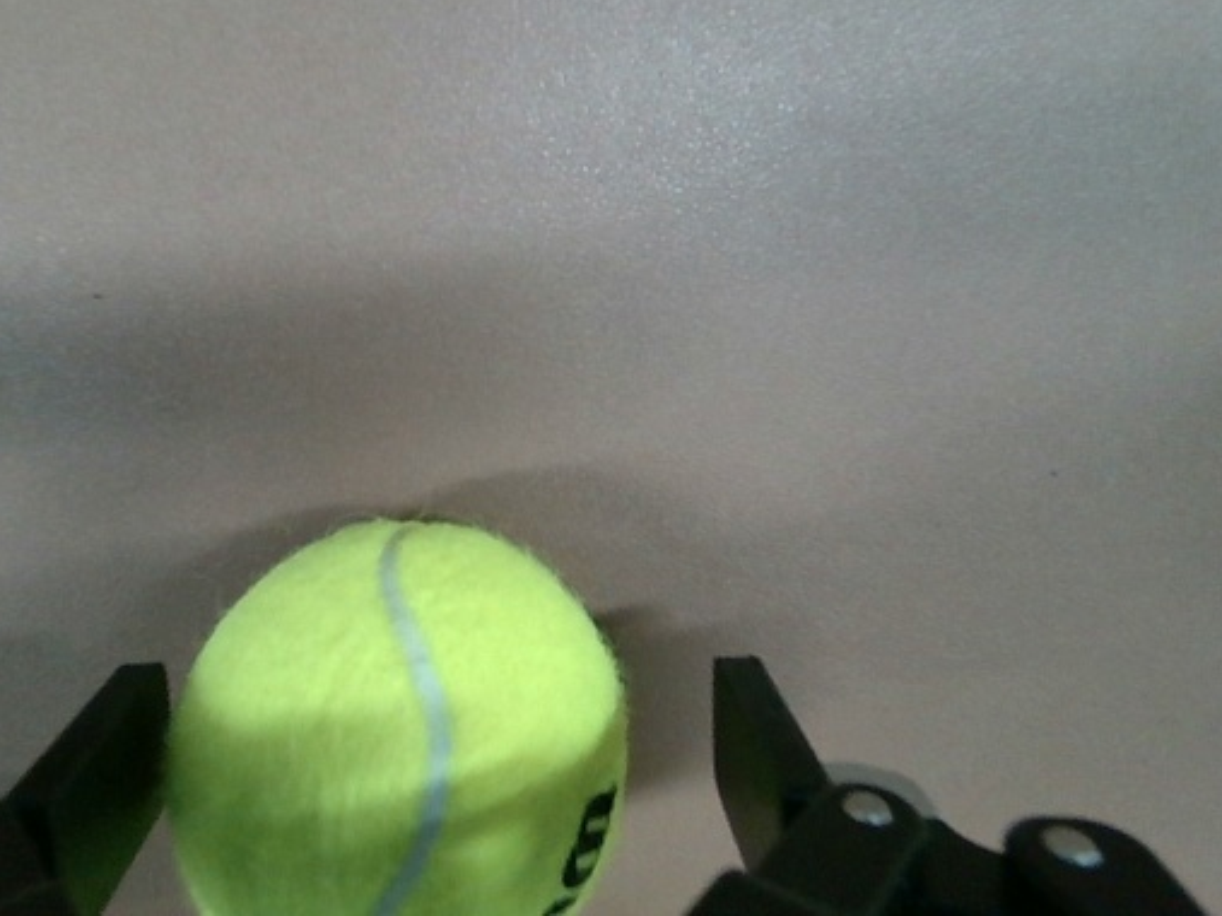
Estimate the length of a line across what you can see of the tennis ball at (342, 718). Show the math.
Actual size ~ 6.4 cm
Opposite edges: (174, 718), (625, 718)
Apparent size = 625 - 174 = 451 px
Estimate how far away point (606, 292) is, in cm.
16.4
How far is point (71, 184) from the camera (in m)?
0.158
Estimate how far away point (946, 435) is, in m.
0.170
